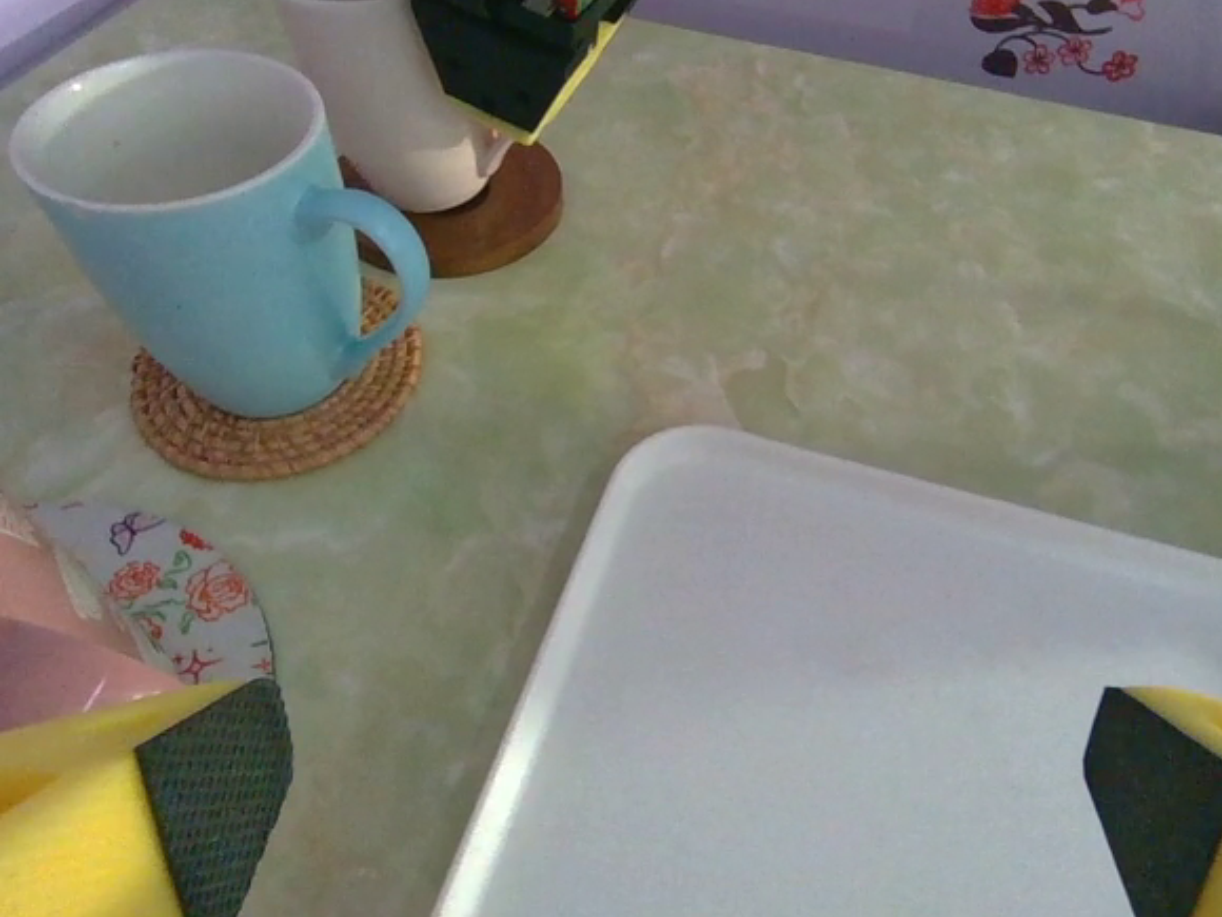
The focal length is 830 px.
the blue cup at <190, 247>_width: 83 millimetres.
depth of the tray: 263 millimetres.
distance between the tray at <885, 669> and the white cup at <376, 57>: 277 millimetres.
farther of the blue cup at <190, 247> and the wooden coaster: The wooden coaster.
the wooden coaster at <517, 222> → the blue cup at <190, 247> length: 169 millimetres.
